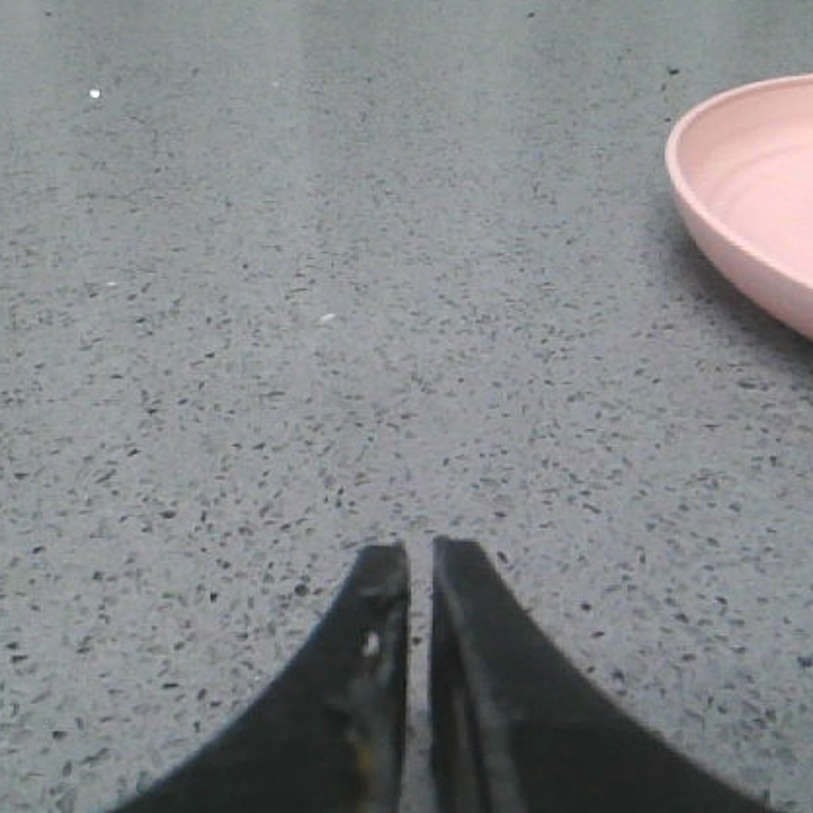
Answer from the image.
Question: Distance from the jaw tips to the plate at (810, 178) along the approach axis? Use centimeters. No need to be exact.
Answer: Still 21 cm.

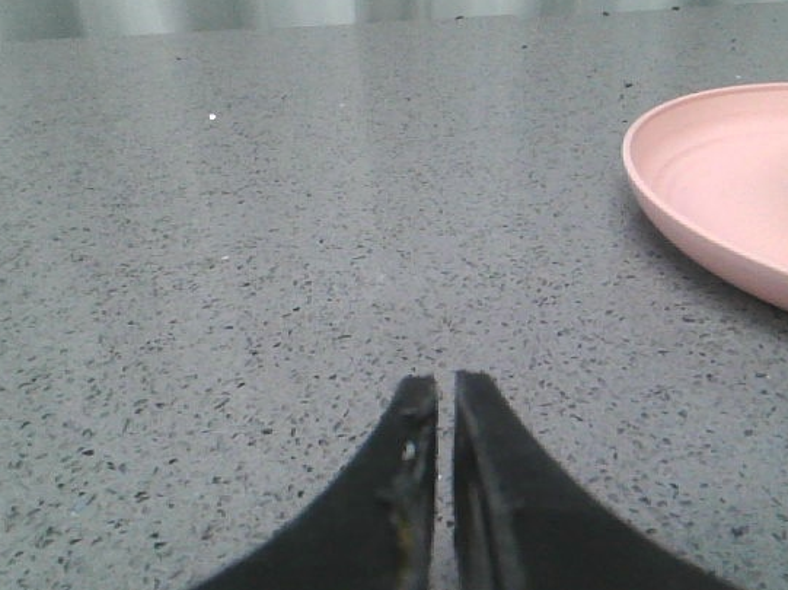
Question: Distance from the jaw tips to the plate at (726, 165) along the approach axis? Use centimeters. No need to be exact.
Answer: Still 21 cm.

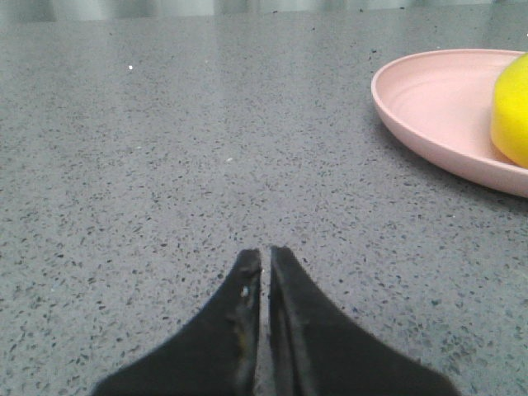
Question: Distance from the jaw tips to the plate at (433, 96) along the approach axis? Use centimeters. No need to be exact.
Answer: Still 21 cm.

